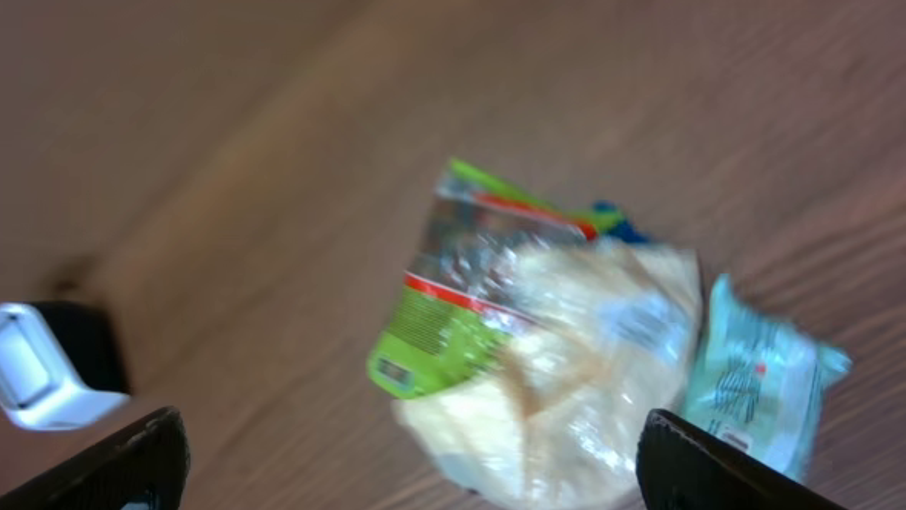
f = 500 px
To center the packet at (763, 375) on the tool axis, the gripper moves 201 mm to the right and 110 mm down.
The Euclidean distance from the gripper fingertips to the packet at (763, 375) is 278 mm.
